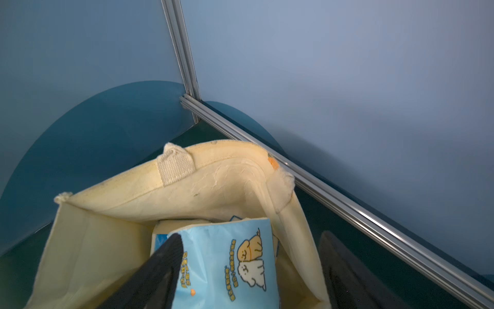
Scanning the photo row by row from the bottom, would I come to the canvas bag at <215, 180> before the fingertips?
no
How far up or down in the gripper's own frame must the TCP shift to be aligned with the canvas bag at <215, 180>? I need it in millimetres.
down 66 millimeters
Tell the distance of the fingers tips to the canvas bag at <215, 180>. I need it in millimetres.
167 millimeters
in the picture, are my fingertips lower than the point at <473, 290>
no
